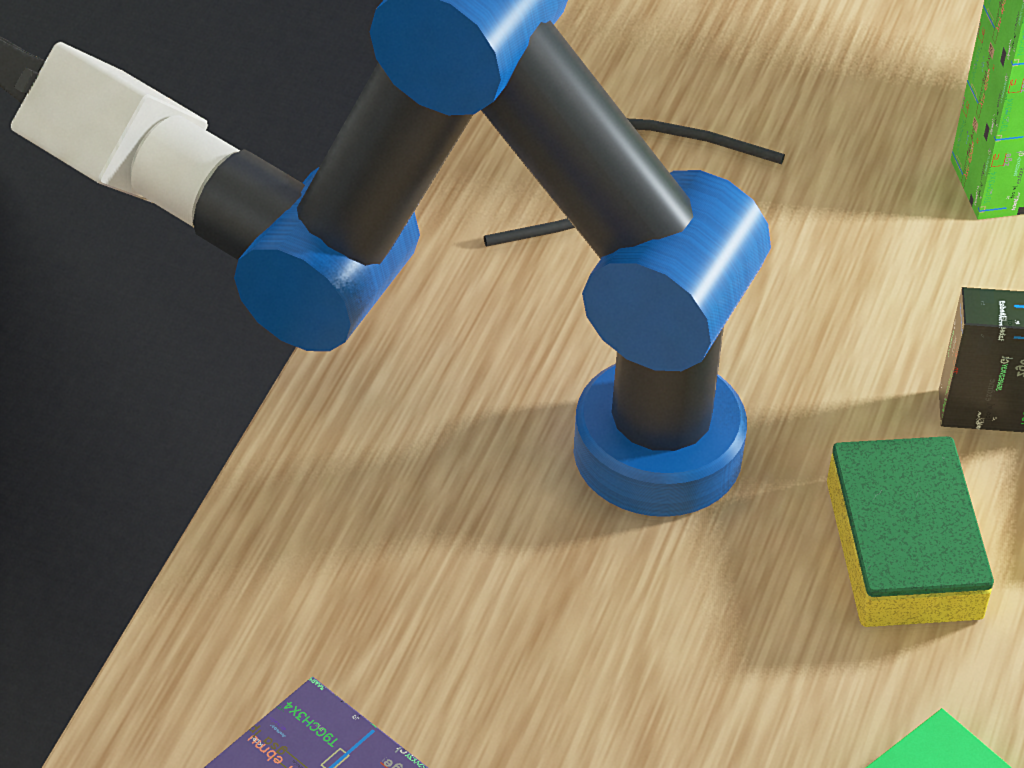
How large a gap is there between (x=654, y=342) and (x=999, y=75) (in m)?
0.32

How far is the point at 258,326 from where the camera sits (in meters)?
2.45

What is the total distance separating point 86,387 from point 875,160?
3.466 ft

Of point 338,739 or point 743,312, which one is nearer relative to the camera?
point 338,739

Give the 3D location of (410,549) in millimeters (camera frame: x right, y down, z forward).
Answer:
(-53, 87, 1333)

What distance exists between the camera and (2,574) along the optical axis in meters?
2.24

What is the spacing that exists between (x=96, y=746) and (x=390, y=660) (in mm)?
153

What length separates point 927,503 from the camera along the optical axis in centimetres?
132.2

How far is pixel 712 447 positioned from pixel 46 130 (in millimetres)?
393

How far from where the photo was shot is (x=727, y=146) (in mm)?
1547

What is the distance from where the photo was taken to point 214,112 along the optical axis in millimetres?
2655

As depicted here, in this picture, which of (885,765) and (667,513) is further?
(667,513)

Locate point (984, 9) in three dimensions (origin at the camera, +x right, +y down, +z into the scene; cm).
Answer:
(27.2, -21.5, 145.8)

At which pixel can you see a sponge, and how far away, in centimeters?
(909, 531), 130.9 centimeters

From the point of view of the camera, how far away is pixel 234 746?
1.02 metres

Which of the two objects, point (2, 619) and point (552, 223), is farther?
point (2, 619)

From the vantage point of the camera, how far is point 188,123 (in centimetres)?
136.9

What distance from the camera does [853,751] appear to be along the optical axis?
1.25m
